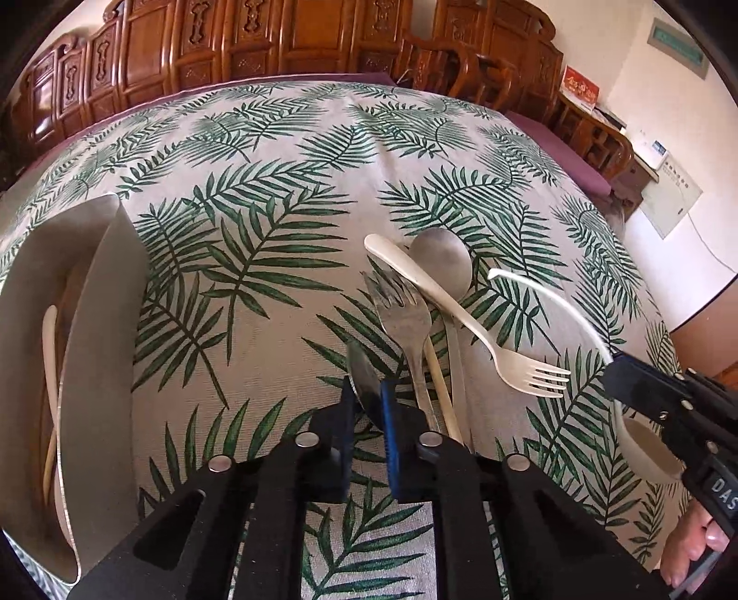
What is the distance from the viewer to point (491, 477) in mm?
66

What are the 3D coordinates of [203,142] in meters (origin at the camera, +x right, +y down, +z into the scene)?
(-0.180, -0.187, 0.229)

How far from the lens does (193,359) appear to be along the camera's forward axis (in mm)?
125

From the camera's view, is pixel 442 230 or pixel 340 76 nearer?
pixel 442 230

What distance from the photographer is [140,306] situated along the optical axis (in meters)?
0.130

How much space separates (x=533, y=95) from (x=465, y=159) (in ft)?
4.077

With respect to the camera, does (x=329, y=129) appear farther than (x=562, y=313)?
Yes

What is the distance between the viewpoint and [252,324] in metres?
0.141

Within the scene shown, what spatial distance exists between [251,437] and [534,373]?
0.156 metres

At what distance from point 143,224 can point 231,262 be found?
10.1 centimetres

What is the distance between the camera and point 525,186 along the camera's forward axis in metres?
0.276

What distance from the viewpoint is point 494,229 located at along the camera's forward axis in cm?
21.6

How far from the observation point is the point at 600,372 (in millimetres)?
162

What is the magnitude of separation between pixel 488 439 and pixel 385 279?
10.6 cm

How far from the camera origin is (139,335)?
12.4cm

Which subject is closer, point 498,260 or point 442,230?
point 442,230

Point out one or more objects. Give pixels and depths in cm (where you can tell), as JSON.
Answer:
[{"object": "small metal spoon", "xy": [365, 379], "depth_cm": 12.2}, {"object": "metal fork", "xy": [406, 319], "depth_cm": 14.0}, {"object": "large metal spoon", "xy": [441, 266], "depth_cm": 16.6}, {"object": "cream utensil", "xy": [50, 351]}, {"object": "chopstick", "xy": [441, 388], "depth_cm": 13.4}, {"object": "grey utensil tray", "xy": [92, 369]}]

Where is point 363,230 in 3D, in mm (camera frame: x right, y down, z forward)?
(-4, -57, 187)
